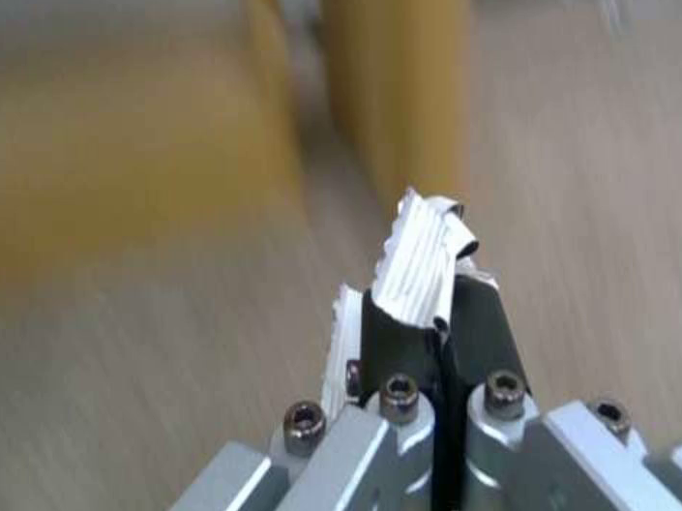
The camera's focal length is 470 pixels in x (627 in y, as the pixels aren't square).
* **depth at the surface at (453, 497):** 107 mm
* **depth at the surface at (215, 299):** 490 mm
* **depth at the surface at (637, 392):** 345 mm
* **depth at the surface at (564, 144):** 640 mm
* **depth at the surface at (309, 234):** 553 mm
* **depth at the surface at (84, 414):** 407 mm
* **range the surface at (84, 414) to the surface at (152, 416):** 60 mm
